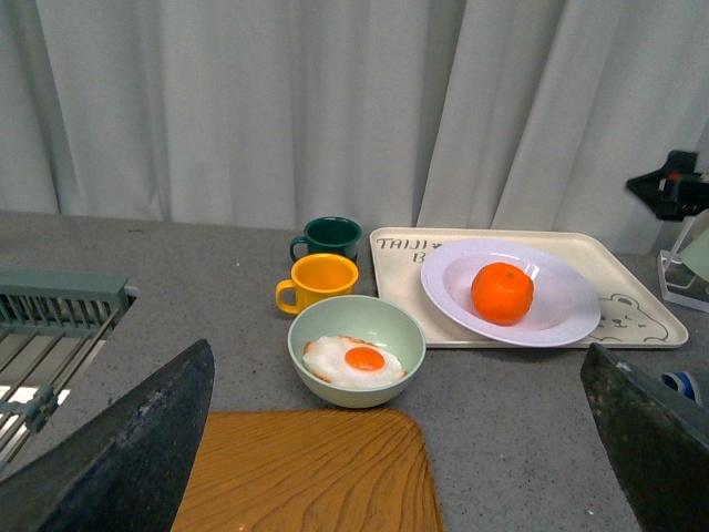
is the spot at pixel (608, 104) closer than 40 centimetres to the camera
nope

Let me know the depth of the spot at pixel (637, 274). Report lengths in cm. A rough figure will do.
Looks like 68 centimetres.

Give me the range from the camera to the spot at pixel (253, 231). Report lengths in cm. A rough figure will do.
Close to 72 centimetres.

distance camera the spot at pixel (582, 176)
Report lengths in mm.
670 millimetres or so.

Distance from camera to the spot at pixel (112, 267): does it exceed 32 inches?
nope

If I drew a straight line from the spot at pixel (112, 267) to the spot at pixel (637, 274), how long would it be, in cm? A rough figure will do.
Roughly 78 centimetres in a straight line.

